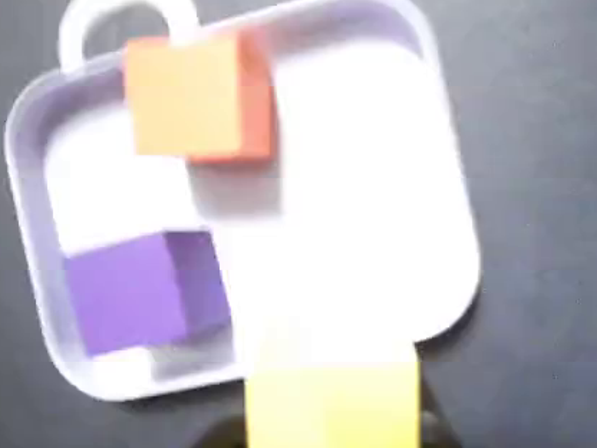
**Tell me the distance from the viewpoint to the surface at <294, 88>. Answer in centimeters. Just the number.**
13.9

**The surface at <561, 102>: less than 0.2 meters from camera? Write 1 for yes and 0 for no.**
1

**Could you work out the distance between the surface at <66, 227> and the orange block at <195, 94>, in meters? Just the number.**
0.063

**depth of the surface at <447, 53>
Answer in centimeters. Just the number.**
13.3

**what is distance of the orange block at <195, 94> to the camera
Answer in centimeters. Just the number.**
12.0

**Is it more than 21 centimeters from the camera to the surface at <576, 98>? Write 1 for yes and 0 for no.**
0

